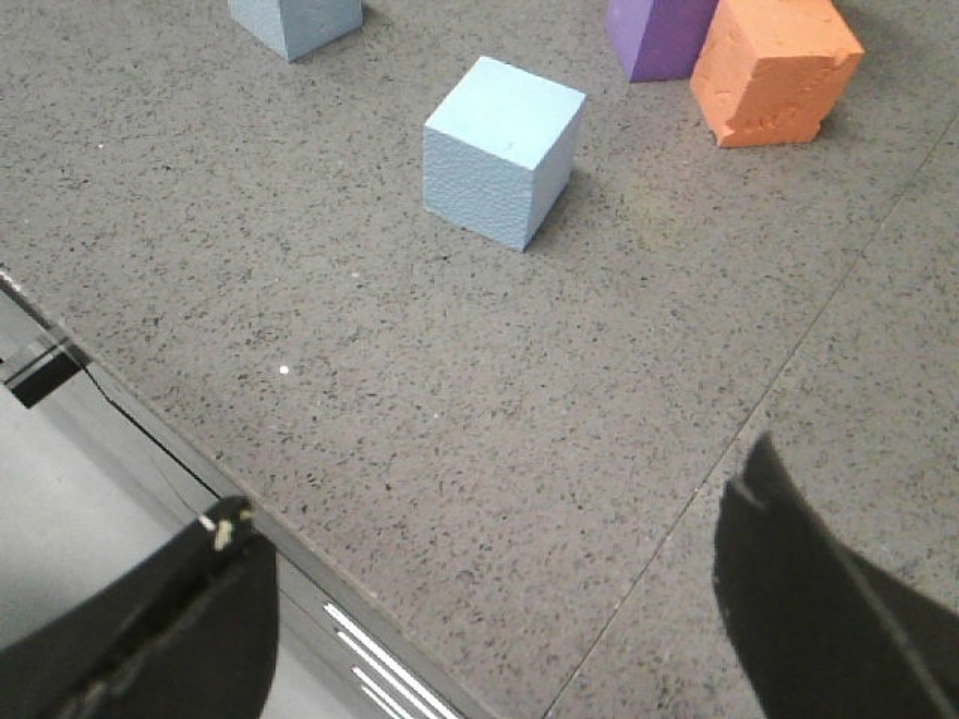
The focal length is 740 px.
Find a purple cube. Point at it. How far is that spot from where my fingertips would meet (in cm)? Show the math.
Where the fingertips would meet: pixel (493, 544), depth: about 11.7 cm
Purple cube: pixel (657, 36), depth: about 44.1 cm
Forward = object depth - fingertip depth = 44.1 - 11.7 = 32.4 cm
Right of the fingertips: about 10.5 cm
Down from the fingertips: about -21.3 cm
Straight-line distance = sqrt(forward^2 + right^2 + down^2) = sqrt(32.4^2 + 10.5^2 + (-21.3)^2) = 40.2 cm
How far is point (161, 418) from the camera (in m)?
0.327
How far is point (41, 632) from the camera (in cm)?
7.8
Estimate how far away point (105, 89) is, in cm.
43.7
